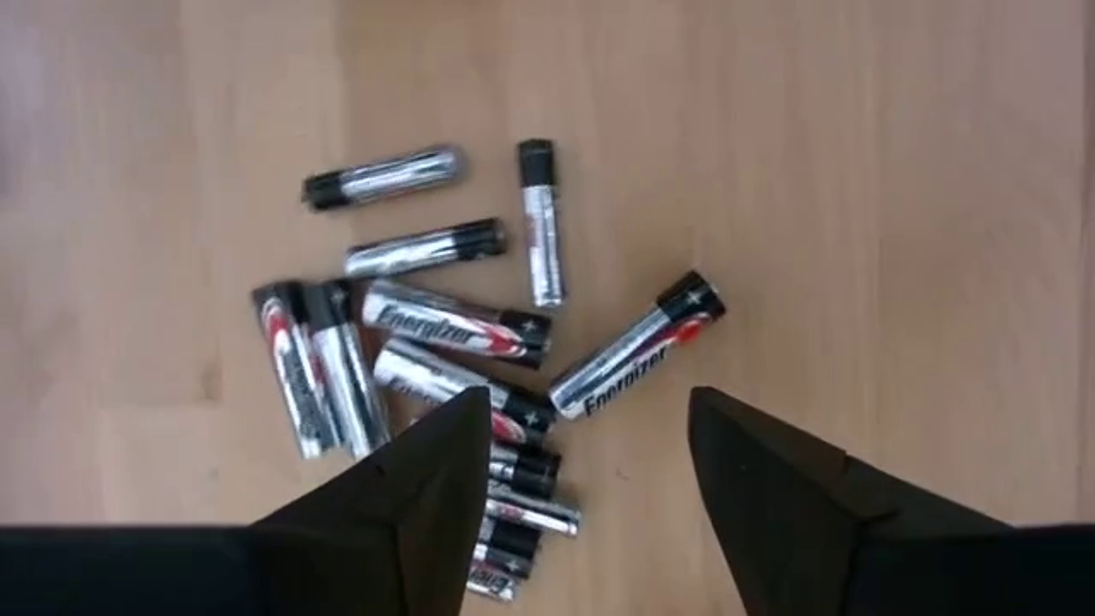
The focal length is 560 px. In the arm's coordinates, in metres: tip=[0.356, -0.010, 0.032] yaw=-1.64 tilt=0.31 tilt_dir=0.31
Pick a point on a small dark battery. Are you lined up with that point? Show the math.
Small dark battery: at (428, 168)
Going straight down, the gripper lands at: (607, 382)
Error right in the image ≈ -0.046 m
Error up in the image ≈ 0.054 m
Image right, in the arm's axes = (cos(yaw), sin(yaw)) = (cos(-1.64), sin(-1.64)) = (-0.069, -0.998)
Image up, in the arm's axes = (-sin(yaw), cos(yaw)) = (0.998, -0.069)
Move = error right × image right + error up × image up = -0.046 × (-0.069, -0.998) + 0.054 × (0.998, -0.069) = (0.057, 0.042) m
Target = tip + move = (0.356, -0.010) + (0.057, 0.042) = (0.413, 0.032) m
Distance to move = √(0.057² + 0.042²) = 0.071 m
Lined up (within 0.02 m)? 0.071 ≥ 0.02, so no
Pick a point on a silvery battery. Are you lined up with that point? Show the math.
Silvery battery: at (690, 308)
Going straight down, the gripper lands at: (607, 382)
Error right in the image ≈ 0.020 m
Error up in the image ≈ 0.018 m
Image right, in the arm's axes = (cos(yaw), sin(yaw)) = (cos(-1.64), sin(-1.64)) = (-0.069, -0.998)
Image up, in the arm's axes = (-sin(yaw), cos(yaw)) = (0.998, -0.069)
Move = error right × image right + error up × image up = 0.020 × (-0.069, -0.998) + 0.018 × (0.998, -0.069) = (0.017, -0.021) m
Target = tip + move = (0.356, -0.010) + (0.017, -0.021) = (0.373, -0.031) m
Distance to move = √(0.017² + (-0.021)²) = 0.027 m
Lined up (within 0.02 m)? 0.027 ≥ 0.02, so no
